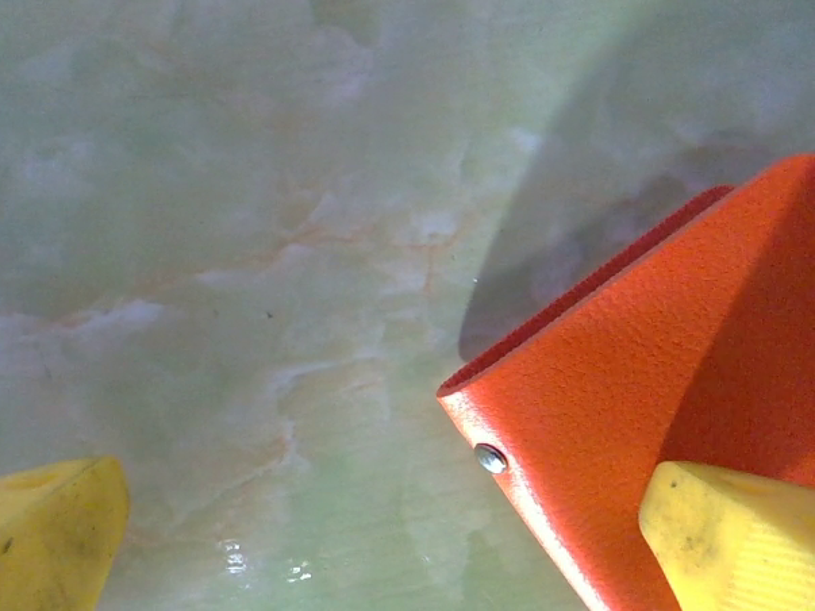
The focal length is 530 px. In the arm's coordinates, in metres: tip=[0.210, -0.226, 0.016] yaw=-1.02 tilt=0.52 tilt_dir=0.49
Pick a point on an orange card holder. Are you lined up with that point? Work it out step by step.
Orange card holder: pixel (677, 354)
Where the gripper would land: (387, 442)
Error right in the picture ≈ 0.048 m
Error up in the picture ≈ 0.019 m
Picture right, in the arm's axes = (cos(yaw), sin(yaw)) = (cos(-1.02), sin(-1.02)) = (0.523, -0.852)
Picture up, in the arm's axes = (-sin(yaw), cos(yaw)) = (0.852, 0.523)
Move = error right × picture right + error up × picture up = 0.048 × (0.523, -0.852) + 0.019 × (0.852, 0.523) = (0.041, -0.031) m
New position = tip + move = (0.210, -0.226) + (0.041, -0.031) = (0.251, -0.257) m
Distance to move = √(0.041² + (-0.031)²) = 0.051 m
Lined up (within 0.02 m)? 0.051 ≥ 0.02, so no
